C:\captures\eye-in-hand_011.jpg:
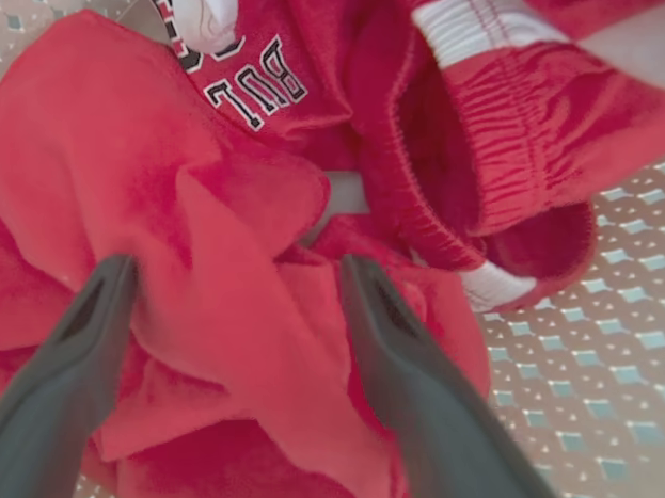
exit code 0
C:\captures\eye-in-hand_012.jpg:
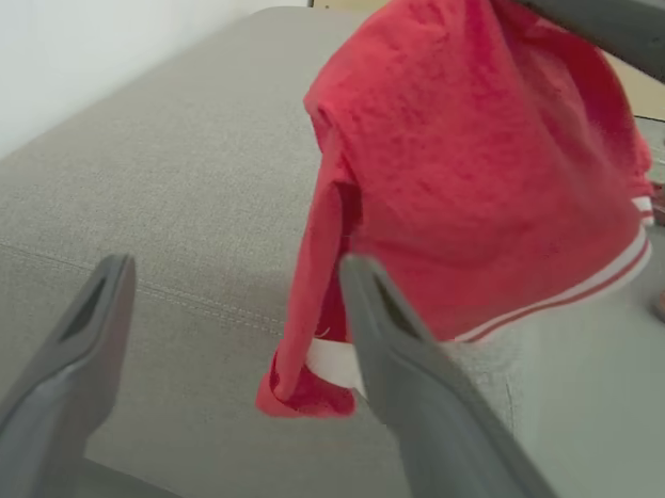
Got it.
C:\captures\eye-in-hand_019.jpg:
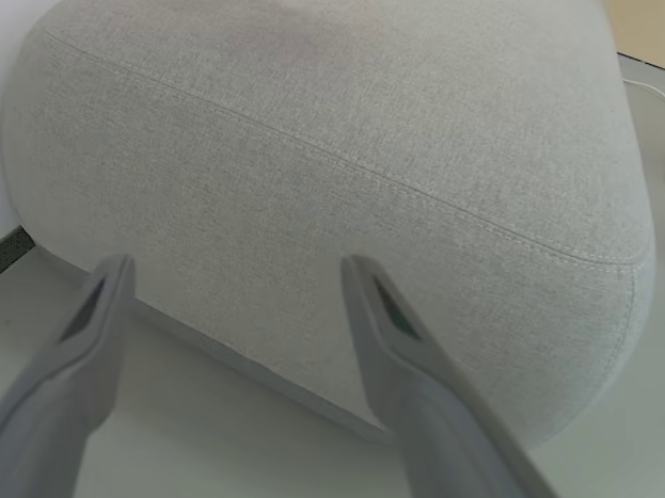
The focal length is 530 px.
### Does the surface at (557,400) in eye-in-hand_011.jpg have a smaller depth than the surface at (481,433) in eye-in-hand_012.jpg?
No

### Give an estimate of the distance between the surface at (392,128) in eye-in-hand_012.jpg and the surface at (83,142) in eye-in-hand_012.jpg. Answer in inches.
16.9

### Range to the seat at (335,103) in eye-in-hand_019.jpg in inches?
15.2

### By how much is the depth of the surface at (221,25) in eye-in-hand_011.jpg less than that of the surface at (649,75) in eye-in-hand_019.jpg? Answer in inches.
65.6

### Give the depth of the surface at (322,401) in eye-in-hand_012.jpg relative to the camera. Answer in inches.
11.8

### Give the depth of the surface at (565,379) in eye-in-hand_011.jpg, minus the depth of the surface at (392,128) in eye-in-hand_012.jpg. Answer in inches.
-1.4

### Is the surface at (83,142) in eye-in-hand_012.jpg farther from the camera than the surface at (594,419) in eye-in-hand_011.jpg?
Yes

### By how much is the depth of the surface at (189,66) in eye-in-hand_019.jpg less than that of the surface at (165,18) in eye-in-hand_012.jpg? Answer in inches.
18.1

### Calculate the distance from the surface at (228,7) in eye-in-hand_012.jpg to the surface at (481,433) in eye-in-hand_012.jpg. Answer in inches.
47.6

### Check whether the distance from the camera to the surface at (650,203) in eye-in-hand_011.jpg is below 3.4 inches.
No

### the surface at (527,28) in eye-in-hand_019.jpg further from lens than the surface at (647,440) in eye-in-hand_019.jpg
No

